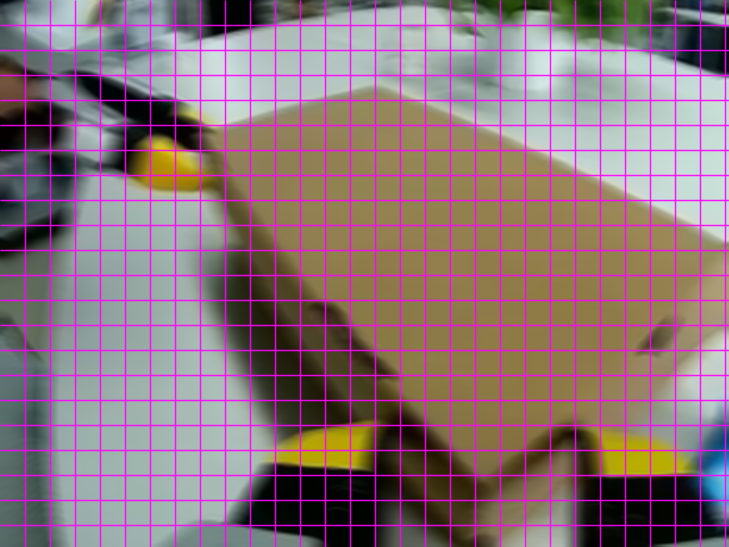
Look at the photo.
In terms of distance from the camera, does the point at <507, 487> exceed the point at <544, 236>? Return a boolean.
false

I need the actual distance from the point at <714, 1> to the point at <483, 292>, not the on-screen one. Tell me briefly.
Just about 490.9 cm.

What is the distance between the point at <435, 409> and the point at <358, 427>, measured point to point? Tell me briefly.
Around 2.0 cm, point to point.

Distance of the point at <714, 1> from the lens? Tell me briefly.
That's 281.2 cm.

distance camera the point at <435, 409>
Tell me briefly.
10.8 cm, roughly.

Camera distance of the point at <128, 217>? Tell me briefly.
It's roughly 41.6 cm from the lens.

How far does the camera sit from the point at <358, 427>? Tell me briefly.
11.3 cm from the camera.

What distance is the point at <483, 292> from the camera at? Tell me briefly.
Roughly 13.6 cm.

